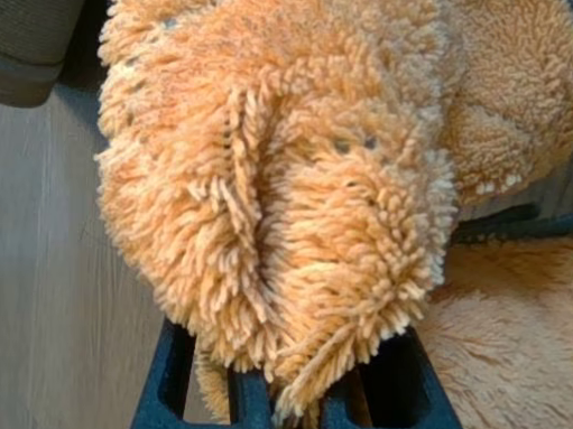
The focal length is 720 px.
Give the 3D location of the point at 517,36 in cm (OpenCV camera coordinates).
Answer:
(3.6, -2.8, 11.7)

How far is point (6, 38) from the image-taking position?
0.324 metres

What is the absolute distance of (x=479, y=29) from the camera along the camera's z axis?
11.6cm

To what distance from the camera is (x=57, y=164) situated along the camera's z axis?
1.581ft

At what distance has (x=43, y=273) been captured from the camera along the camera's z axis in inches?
20.55

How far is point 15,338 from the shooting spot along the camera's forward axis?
0.584 m

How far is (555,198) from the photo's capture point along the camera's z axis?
0.742 feet

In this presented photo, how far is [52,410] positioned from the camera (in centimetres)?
54.0

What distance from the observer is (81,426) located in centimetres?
50.0

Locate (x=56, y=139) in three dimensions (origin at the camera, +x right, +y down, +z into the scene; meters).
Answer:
(-0.159, -0.052, 0.482)

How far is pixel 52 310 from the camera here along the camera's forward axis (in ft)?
1.688
